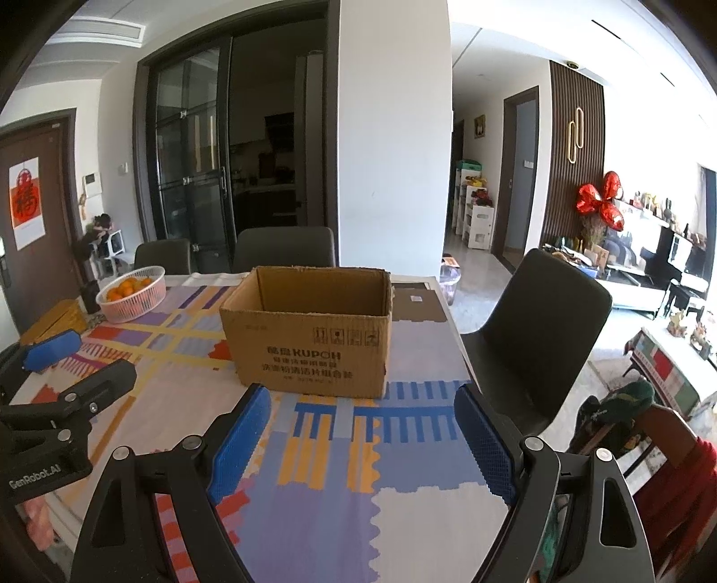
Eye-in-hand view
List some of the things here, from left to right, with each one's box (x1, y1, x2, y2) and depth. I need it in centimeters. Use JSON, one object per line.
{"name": "pink plastic basket", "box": [96, 266, 167, 323], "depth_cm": 56.3}
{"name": "dark gray chair", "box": [134, 239, 191, 275], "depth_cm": 86.8}
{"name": "brown cardboard box", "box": [220, 267, 393, 398], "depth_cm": 33.7}
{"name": "dark gray chair", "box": [233, 226, 336, 273], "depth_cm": 90.3}
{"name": "flat brown cardboard", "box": [392, 286, 447, 322], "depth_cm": 65.5}
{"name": "trash bin", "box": [439, 263, 461, 305], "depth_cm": 204.6}
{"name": "dark gray chair", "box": [462, 249, 612, 435], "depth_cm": 62.6}
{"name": "white storage shelf", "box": [462, 202, 495, 250], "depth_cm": 326.4}

